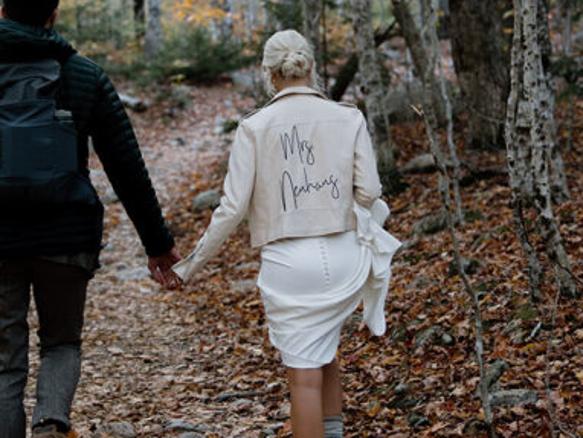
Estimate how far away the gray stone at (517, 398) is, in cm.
524.0
